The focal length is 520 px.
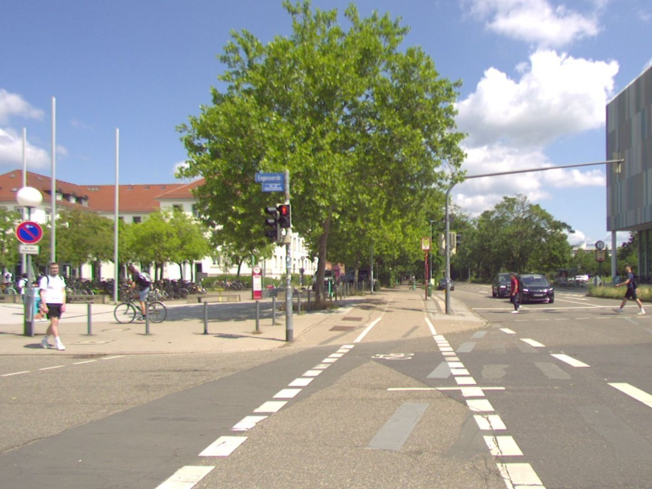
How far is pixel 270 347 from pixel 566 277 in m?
68.8

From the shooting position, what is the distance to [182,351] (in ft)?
35.9

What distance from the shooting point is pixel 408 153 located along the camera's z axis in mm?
17400

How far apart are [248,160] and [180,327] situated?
6.54 metres

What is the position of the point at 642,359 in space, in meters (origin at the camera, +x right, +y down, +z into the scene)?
(5.06, 1.78, 7.78)

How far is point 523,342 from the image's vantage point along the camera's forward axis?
10.6m

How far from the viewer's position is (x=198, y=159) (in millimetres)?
21729

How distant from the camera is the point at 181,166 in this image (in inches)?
777

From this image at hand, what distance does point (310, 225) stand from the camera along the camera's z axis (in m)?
17.1

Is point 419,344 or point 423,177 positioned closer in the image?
point 419,344

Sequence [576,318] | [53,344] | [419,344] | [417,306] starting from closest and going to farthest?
1. [419,344]
2. [53,344]
3. [576,318]
4. [417,306]

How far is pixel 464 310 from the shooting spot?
21.1 m

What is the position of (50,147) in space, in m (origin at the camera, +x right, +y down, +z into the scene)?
(-13.00, -4.48, 27.02)

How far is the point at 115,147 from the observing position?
32.4 m

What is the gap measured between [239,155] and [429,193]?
9.49 m

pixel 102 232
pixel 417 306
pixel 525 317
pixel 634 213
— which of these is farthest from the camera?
pixel 634 213

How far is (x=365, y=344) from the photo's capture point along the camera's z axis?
1095cm

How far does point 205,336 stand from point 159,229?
74.8ft

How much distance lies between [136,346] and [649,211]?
70.0m

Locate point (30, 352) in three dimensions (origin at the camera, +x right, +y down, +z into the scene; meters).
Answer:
(-6.04, 2.19, 11.56)

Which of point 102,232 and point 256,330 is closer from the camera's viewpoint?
point 256,330

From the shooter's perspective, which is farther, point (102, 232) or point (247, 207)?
point (102, 232)

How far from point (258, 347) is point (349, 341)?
1.94m
